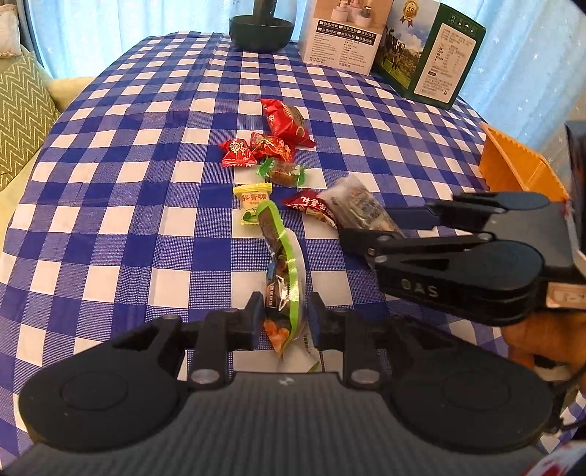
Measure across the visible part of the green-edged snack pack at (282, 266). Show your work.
True size: about 8.1 cm
Opposite edges: (279, 212), (287, 344)
Size in pixels = sqrt((287 - 279)^2 + (344 - 212)^2) = 132 px
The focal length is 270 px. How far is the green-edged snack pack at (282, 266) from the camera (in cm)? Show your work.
Depth = focal length * true size / size in pixels = 270 * 8.1 / 132 = 16.6 cm
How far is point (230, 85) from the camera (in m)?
0.33
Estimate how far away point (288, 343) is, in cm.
14.7
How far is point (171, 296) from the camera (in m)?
0.17
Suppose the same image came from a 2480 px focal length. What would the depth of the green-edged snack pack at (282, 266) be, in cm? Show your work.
Depth = focal length * true size / size in pixels = 2480 * 8.1 / 132 = 152.2 cm
